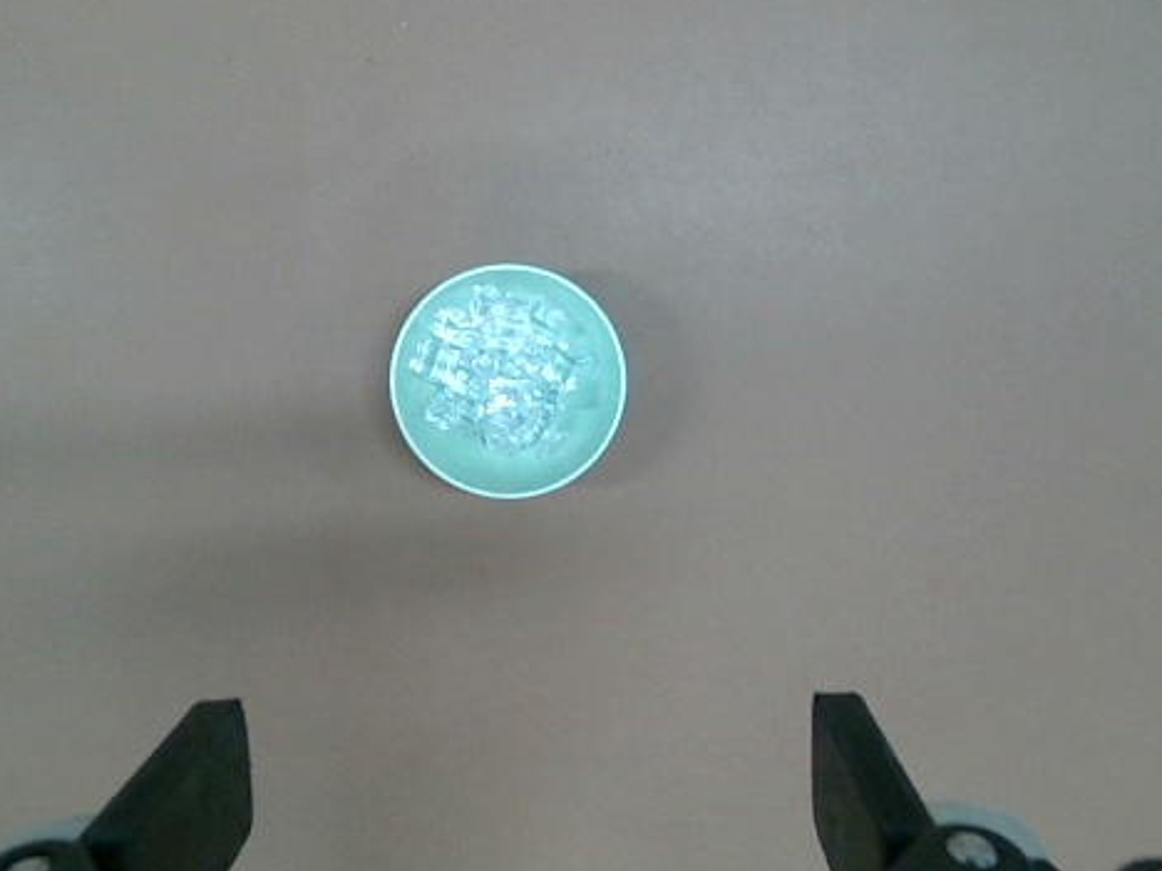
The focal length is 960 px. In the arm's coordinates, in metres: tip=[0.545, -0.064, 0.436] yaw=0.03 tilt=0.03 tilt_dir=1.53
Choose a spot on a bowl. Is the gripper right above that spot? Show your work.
Bowl: pixel (584, 420)
Where the gripper would land: (568, 406)
Error right in the picture ≈ 0.010 m
Error up in the picture ≈ -0.009 m
Picture right, in the arm's axes = (cos(yaw), sin(yaw)) = (cos(0.03), sin(0.03)) = (1.000, 0.030)
Picture up, in the arm's axes = (-sin(yaw), cos(yaw)) = (-0.030, 1.000)
Move = error right × picture right + error up × picture up = 0.010 × (1.000, 0.030) + (-0.009) × (-0.030, 1.000) = (0.010, -0.009) m
Goal = tip + move = (0.545, -0.064) + (0.010, -0.009) = (0.555, -0.073) m
Distance to move = √(0.010² + (-0.009)²) = 0.013 m
Lined up (within 0.02 m)? 0.013 < 0.02, so yes
